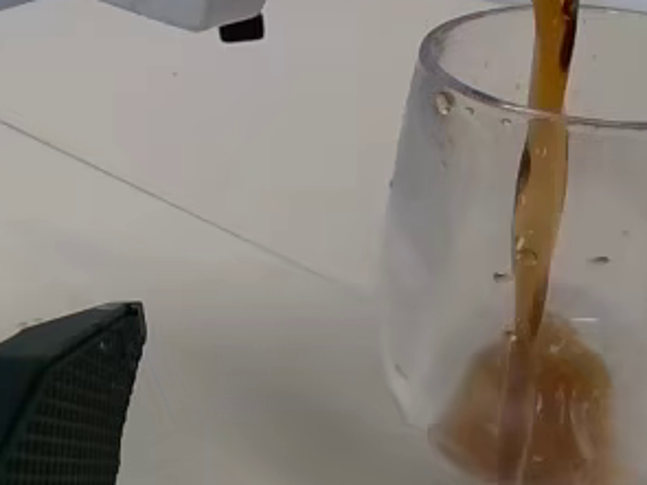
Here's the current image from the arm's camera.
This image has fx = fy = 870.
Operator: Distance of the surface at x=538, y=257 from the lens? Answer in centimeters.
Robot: Roughly 14.5 centimeters from the viewpoint.
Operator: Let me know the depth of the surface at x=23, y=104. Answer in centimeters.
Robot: It's about 59.6 centimeters away.
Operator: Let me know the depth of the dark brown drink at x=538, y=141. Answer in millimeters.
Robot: It's roughly 133 millimeters from the lens.
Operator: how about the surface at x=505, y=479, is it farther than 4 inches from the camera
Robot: yep
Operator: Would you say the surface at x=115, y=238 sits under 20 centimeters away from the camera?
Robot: nope
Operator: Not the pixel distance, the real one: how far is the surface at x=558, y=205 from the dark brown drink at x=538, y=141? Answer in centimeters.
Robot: Approximately 1.2 centimeters.
